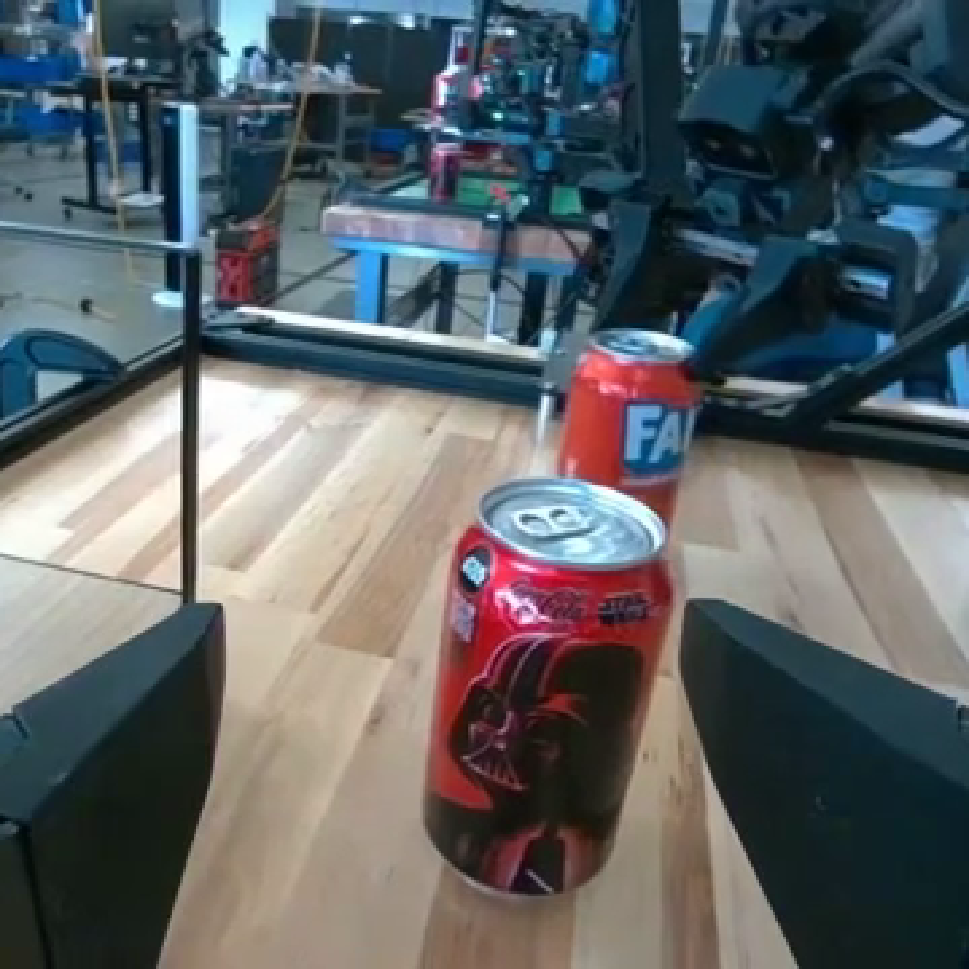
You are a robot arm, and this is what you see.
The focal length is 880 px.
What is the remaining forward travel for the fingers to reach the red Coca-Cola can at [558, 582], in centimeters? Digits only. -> 11.0
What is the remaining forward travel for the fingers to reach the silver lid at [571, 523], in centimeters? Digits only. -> 13.3
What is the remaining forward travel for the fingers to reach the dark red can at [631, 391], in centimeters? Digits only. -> 31.1
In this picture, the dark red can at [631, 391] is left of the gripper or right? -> right
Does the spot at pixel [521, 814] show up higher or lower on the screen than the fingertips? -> lower
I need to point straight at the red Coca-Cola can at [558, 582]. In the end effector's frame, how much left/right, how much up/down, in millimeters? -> right by 35 and down by 45
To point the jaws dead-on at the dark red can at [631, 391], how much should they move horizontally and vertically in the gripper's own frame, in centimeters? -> right by 10.7 and down by 4.1
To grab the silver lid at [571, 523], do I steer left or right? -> right
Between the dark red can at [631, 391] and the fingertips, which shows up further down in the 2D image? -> the fingertips
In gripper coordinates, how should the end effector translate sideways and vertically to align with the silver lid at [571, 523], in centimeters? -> right by 4.3 and down by 3.7
